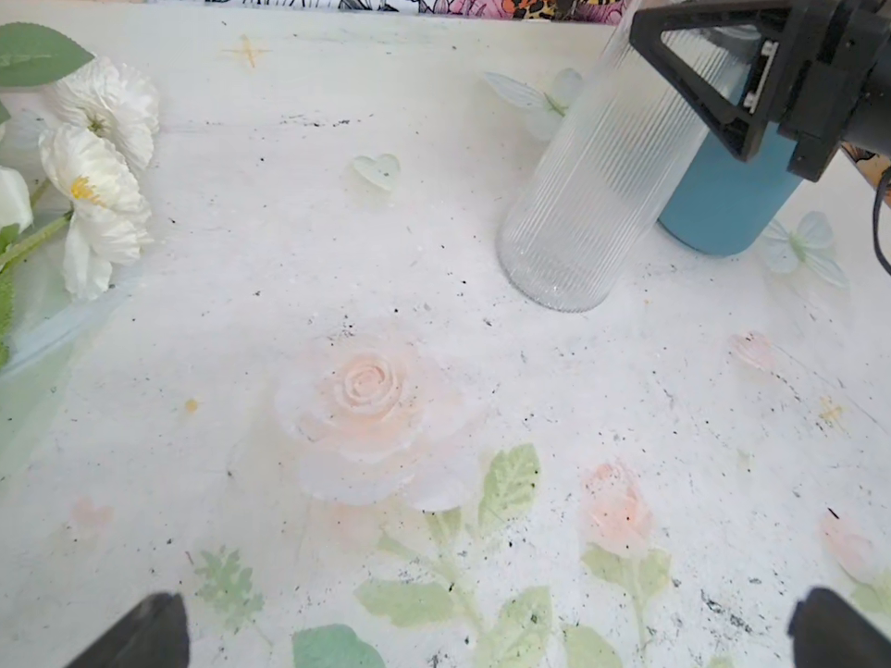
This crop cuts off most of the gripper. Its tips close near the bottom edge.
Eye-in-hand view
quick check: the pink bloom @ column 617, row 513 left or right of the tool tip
It's right for the pink bloom @ column 617, row 513.
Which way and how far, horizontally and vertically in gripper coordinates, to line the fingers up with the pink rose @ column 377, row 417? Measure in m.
The in-plane displacement from the gripper axis to the pink rose @ column 377, row 417 amounts to 0.059 meters to the left and 0.127 meters down.
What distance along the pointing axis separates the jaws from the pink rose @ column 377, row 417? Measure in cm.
The pink rose @ column 377, row 417: 20.8 centimeters.
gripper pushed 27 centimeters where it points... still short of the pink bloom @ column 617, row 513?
No.
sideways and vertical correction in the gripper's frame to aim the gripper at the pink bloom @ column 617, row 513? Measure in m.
Move 0.073 meters to the right and 0.180 meters down.
